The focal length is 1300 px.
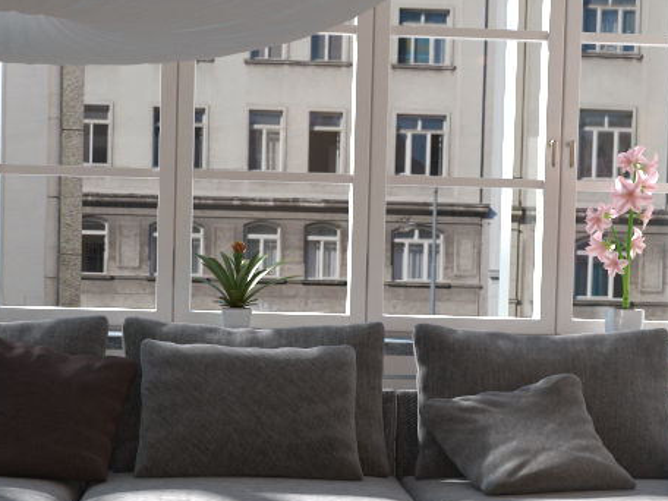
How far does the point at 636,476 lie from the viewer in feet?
13.0

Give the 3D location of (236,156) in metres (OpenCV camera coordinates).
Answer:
(-4.50, -4.33, 59.83)

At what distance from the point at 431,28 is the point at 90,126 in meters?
57.6

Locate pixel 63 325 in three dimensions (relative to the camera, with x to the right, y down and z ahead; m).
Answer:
(-0.84, 0.23, 3.97)

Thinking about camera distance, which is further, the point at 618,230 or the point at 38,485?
the point at 618,230

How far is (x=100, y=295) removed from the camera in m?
60.4

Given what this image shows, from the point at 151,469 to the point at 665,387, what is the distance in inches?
64.1

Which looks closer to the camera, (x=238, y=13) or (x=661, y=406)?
(x=238, y=13)

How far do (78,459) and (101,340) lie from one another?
1.53 feet

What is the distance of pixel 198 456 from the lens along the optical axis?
3.69 metres

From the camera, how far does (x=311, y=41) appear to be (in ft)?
195

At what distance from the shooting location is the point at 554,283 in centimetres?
470

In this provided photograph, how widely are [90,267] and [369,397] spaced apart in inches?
2272

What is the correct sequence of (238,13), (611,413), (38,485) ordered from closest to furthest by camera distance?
(238,13)
(38,485)
(611,413)

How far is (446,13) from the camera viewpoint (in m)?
58.1

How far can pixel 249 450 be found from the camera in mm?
3707

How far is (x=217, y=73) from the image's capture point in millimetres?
60060

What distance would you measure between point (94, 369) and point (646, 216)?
78.0 inches

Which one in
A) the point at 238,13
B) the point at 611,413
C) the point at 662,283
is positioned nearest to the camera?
the point at 238,13

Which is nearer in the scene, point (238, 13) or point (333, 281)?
point (238, 13)

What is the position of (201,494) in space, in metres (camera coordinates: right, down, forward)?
(-0.35, 0.65, 3.42)

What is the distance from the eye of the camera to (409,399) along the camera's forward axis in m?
4.10

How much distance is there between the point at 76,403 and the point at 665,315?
50935mm
